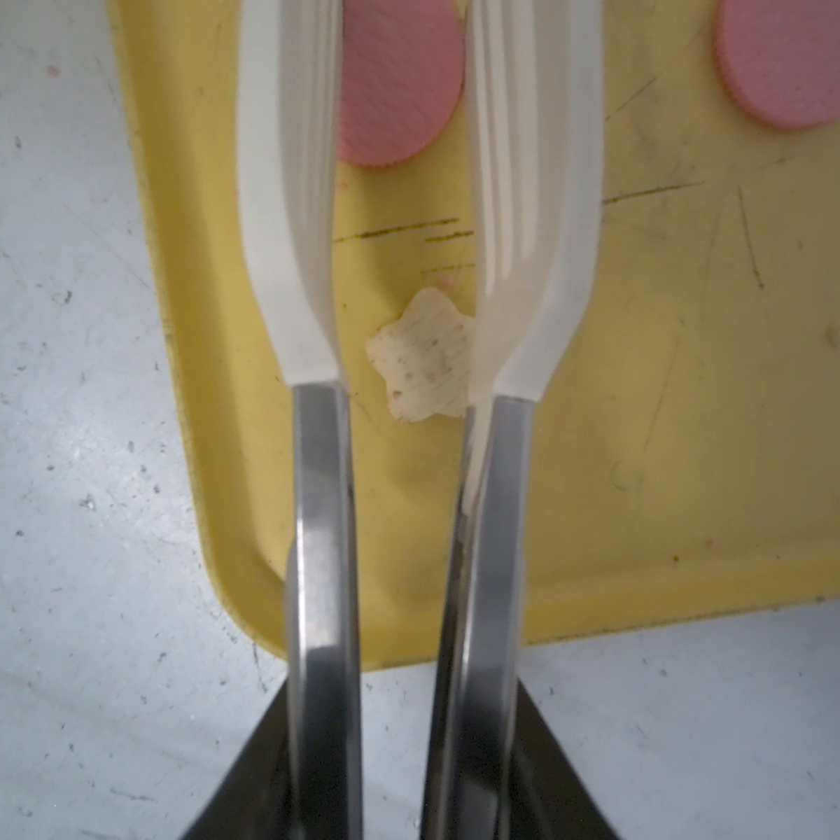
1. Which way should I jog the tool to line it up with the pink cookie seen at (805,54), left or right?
Right, I think.
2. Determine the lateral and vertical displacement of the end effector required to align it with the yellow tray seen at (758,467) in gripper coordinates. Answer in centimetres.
The gripper should go 9.5 centimetres to the right and 2.1 centimetres up.
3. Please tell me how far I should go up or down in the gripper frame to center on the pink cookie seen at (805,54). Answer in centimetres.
In the end effector's frame, the vertical correction needed to align with the pink cookie seen at (805,54) is 11.0 centimetres up.
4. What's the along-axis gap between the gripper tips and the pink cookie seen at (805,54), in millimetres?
73 millimetres from the fingertips.
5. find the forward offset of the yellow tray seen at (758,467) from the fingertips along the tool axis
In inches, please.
Something like 1.8 inches.
